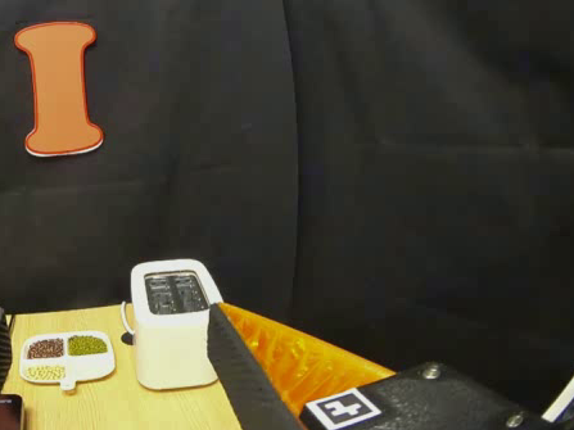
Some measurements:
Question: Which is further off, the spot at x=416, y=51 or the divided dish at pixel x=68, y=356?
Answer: spot at x=416, y=51

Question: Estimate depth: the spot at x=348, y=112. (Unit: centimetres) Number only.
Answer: 85.2

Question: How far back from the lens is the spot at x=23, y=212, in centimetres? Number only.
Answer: 67.9

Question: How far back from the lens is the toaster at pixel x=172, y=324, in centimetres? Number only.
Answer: 47.8

